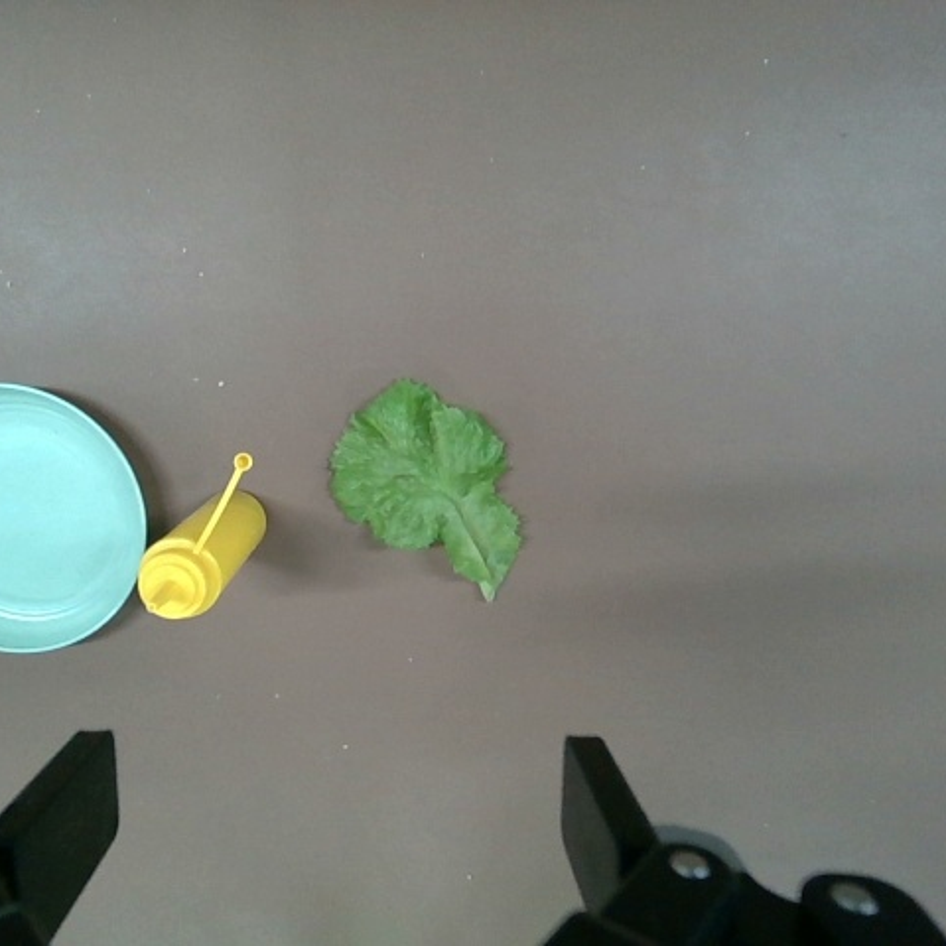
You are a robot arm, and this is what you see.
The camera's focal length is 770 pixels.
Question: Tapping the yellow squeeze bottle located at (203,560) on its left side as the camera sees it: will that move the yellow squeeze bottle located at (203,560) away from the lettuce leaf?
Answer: no

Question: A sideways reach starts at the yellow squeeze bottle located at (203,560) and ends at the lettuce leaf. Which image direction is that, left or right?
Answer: right

